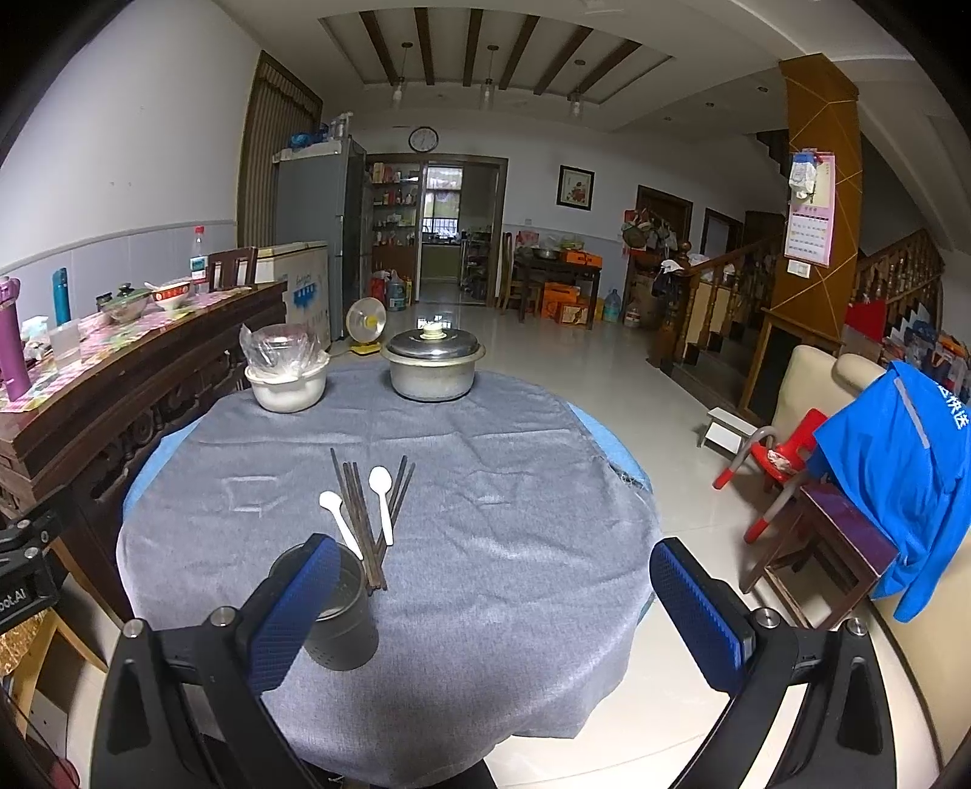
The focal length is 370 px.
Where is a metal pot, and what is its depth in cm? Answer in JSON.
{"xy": [433, 360], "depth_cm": 69.6}
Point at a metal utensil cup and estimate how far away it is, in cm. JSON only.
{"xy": [341, 639], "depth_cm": 23.7}
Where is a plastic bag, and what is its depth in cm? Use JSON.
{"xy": [281, 352], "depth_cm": 60.1}
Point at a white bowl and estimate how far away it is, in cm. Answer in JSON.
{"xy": [291, 396], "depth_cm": 63.8}
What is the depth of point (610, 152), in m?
3.805
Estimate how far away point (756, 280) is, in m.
2.716
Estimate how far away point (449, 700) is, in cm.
25.8
